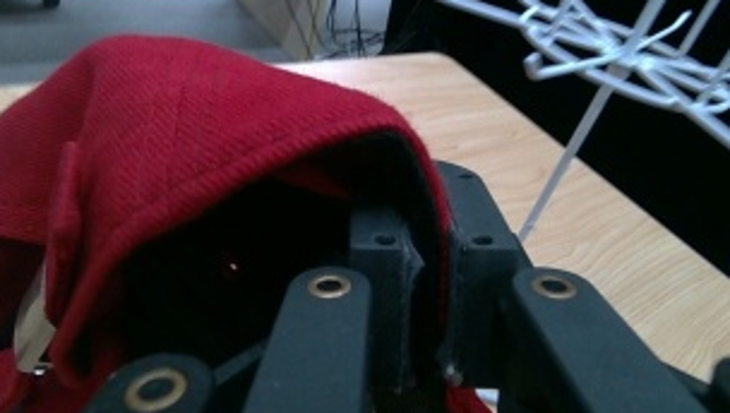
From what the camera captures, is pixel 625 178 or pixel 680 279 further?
pixel 625 178

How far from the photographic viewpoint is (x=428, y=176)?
0.298 ft

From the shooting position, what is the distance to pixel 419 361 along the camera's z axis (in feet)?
0.309

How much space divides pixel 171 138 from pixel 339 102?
28mm

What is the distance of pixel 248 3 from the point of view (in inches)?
76.48

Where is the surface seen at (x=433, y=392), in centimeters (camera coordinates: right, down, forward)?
(1.2, 3.3, 9.6)

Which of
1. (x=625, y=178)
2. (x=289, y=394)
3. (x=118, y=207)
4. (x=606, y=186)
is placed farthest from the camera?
(x=625, y=178)

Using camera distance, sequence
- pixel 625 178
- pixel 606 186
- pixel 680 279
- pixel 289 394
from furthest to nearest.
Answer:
1. pixel 625 178
2. pixel 606 186
3. pixel 680 279
4. pixel 289 394

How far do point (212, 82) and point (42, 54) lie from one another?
5.585 feet

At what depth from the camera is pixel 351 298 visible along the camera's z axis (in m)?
0.072

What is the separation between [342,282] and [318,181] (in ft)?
0.096

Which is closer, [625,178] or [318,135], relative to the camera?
[318,135]

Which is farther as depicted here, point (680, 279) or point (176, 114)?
point (680, 279)

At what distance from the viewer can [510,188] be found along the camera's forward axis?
0.499 m

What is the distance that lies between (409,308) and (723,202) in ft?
3.996

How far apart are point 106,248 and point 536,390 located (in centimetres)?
6.4

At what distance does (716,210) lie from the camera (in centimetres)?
108.2

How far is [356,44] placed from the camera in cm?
185.3

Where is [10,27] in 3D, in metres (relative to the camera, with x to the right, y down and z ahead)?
(-1.070, -0.540, 1.518)

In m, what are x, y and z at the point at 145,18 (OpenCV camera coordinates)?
(-0.762, -0.653, 1.754)

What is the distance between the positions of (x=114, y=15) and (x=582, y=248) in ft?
5.832

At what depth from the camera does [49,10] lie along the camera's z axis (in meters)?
1.635

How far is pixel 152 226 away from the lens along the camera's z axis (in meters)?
0.076
